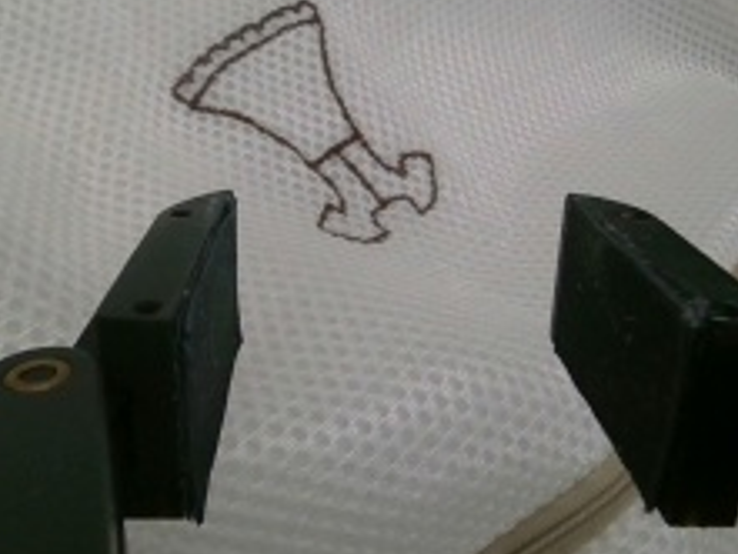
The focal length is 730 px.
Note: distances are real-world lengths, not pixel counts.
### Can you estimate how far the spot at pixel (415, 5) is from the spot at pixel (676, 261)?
174 mm

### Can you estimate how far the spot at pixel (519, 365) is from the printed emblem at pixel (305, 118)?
90 mm

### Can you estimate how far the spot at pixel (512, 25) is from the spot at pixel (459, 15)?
22 mm

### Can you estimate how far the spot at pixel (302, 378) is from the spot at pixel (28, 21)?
120 mm

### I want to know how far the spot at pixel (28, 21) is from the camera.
It's roughly 183 mm from the lens.

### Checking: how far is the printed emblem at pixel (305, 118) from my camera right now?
205 mm.

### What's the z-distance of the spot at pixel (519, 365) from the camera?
It's about 176 mm away.

